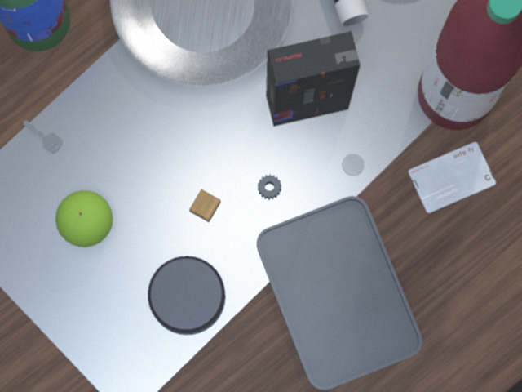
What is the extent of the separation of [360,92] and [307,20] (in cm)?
10.5

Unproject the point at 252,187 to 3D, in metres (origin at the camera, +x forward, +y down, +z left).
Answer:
(1.492, -0.010, 0.010)

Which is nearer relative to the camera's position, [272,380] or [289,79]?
[289,79]

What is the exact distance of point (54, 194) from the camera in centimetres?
149.0

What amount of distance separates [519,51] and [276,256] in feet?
1.22

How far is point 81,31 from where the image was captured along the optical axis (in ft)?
5.01

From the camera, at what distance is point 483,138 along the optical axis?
150.5 centimetres

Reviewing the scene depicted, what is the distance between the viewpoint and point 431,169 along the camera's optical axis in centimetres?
149.7

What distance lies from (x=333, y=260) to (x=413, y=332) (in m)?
0.12

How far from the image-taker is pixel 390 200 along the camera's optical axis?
4.890 feet

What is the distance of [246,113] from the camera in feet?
4.95

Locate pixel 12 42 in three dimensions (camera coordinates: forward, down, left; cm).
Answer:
(152.4, -17.7, 28.7)

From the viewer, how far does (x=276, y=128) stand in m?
1.50

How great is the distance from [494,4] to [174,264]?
460 mm

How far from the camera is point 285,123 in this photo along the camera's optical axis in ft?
4.93

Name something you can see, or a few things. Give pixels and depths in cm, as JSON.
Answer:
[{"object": "gear", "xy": [269, 181], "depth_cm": 147.9}, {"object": "coin", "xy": [353, 164], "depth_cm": 149.6}]

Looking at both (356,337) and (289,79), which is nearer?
(289,79)
